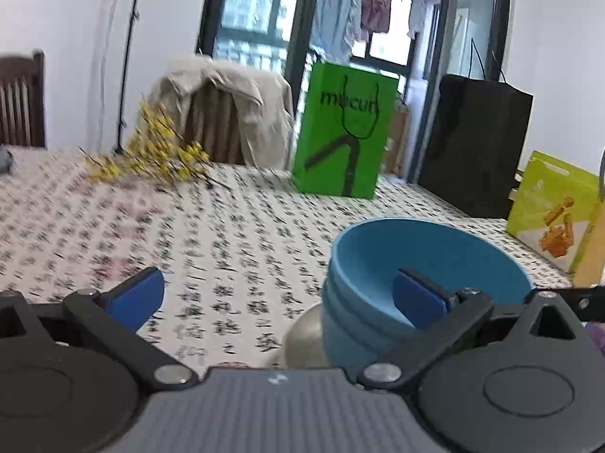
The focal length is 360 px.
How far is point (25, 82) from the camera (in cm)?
100.5
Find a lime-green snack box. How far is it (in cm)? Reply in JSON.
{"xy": [552, 214], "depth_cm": 60.8}
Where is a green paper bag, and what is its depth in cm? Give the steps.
Location: (350, 105)
Edge pixels: (333, 194), (356, 69)
Size in pixels = sqrt((356 - 333)**2 + (194 - 69)**2) = 127 px
Actual size ~ 27.7 cm
Depth = focal length * actual size / size in pixels = 360 * 27.7 / 127 = 78.5 cm
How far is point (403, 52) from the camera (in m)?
4.169
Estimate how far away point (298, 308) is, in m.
0.385
